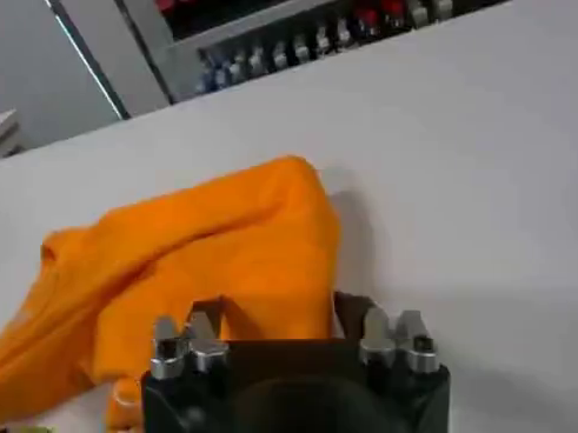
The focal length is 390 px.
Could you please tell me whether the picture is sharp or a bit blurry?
The picture is a bit blurry, with soft detail throughout.
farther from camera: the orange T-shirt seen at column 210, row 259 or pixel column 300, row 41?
pixel column 300, row 41
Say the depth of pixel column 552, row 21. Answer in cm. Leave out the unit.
41.7
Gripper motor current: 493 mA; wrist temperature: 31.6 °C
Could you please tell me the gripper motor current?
493 mA
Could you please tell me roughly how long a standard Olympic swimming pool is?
50 metres
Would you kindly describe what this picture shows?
A dark gripper with metallic fittings is over a crumpled orange piece of fabric on a pale surface, with a row of small blurry items in the background.
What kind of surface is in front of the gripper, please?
A plain, pale, flat surface
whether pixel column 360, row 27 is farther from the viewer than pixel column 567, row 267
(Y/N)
Y.
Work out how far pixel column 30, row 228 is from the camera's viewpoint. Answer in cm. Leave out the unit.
46.9
